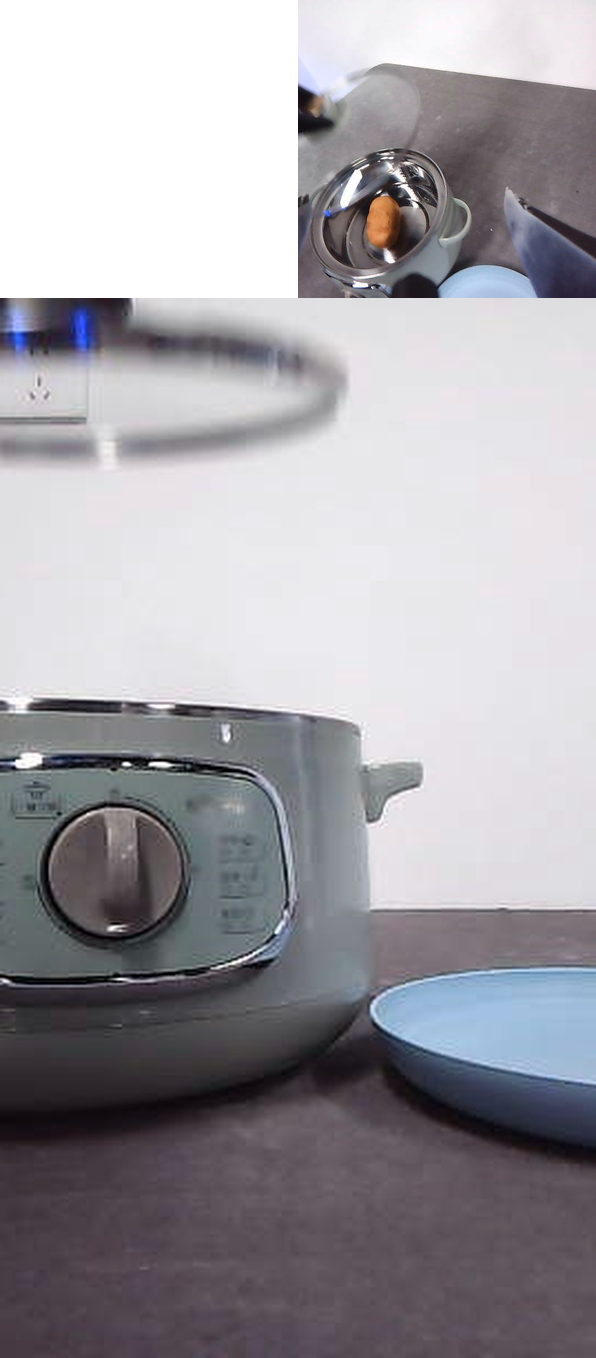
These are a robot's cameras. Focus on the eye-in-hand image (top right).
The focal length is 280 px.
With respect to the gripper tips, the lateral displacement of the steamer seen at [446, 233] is five centimetres right.
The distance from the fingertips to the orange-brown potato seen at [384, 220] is thirty-five centimetres.
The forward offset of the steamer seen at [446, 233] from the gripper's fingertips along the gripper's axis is twenty-two centimetres.
